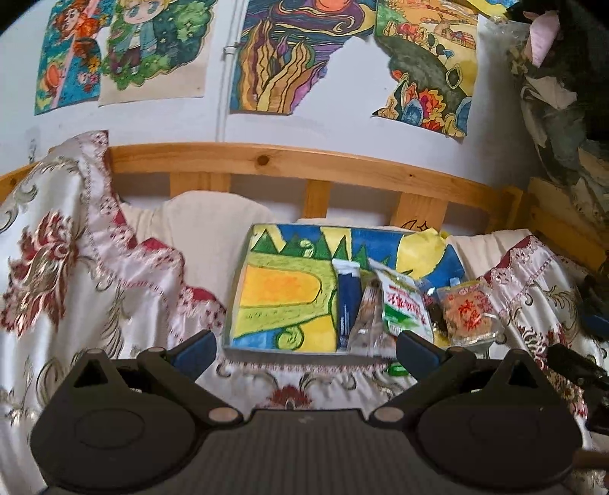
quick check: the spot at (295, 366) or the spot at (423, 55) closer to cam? The spot at (295, 366).
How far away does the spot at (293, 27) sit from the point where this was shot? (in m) About 0.408 m.
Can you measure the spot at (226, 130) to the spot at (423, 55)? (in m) About 0.451 m.
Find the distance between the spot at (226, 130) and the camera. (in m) About 0.502 m.
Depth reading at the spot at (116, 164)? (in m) About 0.441 m.
